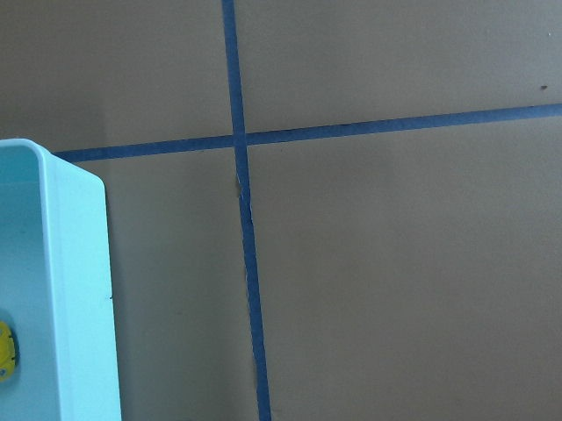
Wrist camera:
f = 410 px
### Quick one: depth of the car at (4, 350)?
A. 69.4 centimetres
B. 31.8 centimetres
B

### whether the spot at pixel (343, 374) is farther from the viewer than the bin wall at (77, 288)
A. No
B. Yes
B

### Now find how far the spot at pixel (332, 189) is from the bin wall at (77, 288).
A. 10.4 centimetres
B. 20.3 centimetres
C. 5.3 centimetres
B

